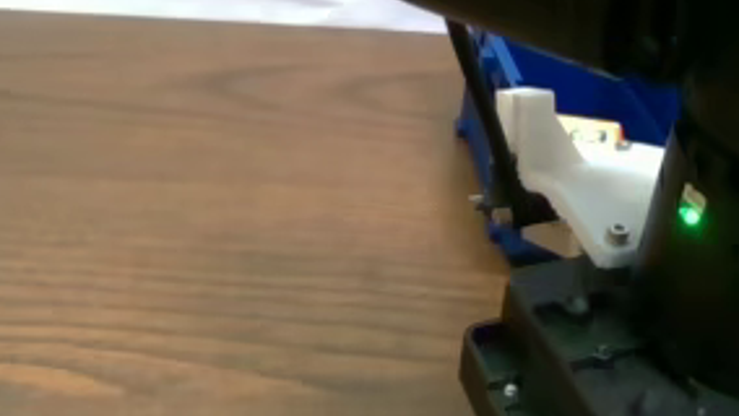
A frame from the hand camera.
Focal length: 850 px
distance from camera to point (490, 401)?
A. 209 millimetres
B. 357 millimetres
A
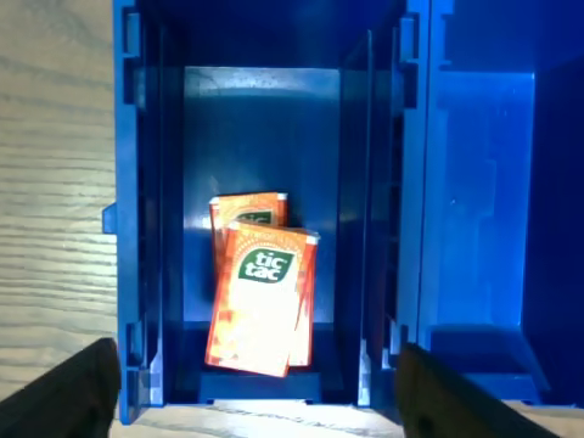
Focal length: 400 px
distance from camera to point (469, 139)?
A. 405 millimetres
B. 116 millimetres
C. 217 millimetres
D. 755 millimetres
C
